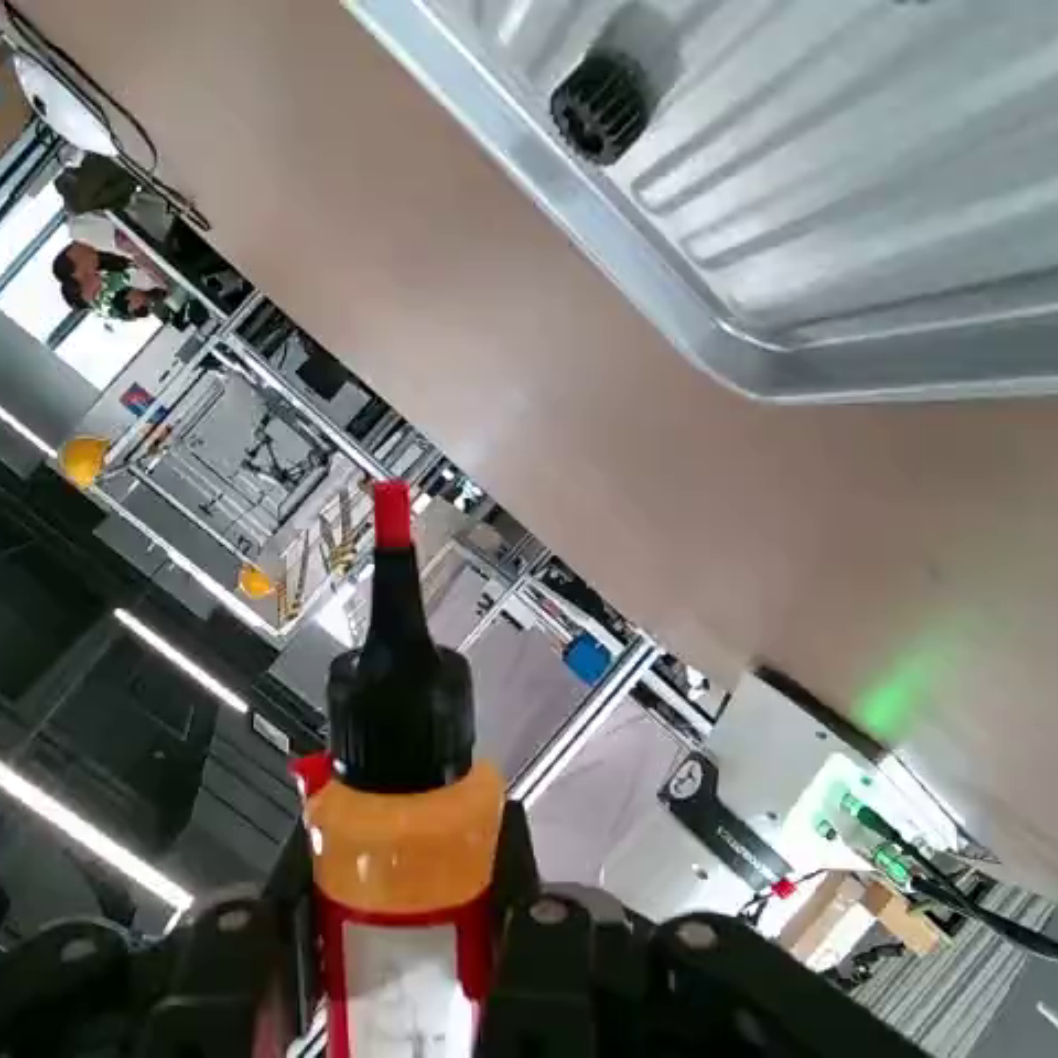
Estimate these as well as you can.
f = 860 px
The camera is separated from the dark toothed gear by 19.2 centimeters.
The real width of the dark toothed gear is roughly 2.3 centimeters.
